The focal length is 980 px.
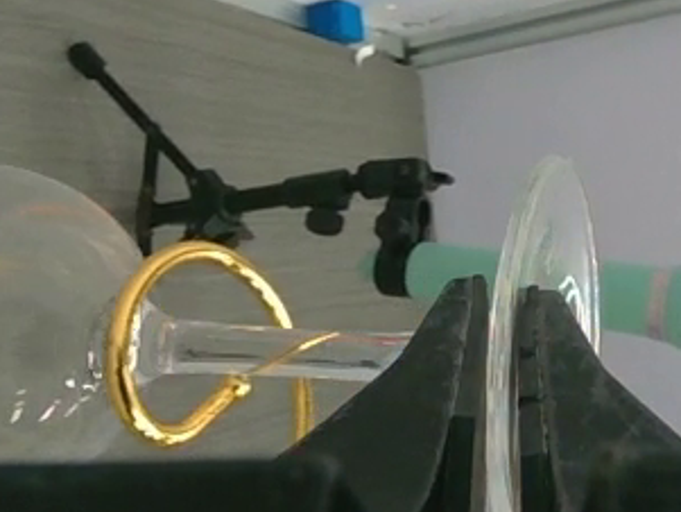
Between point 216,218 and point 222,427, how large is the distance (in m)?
0.166

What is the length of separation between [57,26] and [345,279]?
328 millimetres

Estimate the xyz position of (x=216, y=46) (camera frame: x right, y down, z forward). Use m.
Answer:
(-0.088, -0.154, 0.730)

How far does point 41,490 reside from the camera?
0.037 m

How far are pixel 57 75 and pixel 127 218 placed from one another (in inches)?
3.80

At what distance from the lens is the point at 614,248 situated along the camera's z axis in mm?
923

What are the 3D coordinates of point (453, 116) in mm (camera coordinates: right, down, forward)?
(119, -146, 1012)

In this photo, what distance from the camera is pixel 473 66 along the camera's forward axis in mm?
999

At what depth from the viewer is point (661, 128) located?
89.6 centimetres

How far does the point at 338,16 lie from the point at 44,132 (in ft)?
1.098

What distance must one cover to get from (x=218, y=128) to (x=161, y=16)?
8.7 centimetres

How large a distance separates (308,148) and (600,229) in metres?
0.307

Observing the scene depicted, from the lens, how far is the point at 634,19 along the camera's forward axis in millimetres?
898

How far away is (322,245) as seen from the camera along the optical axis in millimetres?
815

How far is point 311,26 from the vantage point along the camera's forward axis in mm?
854

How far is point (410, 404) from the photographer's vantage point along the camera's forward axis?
9.3 centimetres

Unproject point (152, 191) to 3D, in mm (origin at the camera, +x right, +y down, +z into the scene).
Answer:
(-113, -41, 636)

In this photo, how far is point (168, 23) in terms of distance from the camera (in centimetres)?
69.2
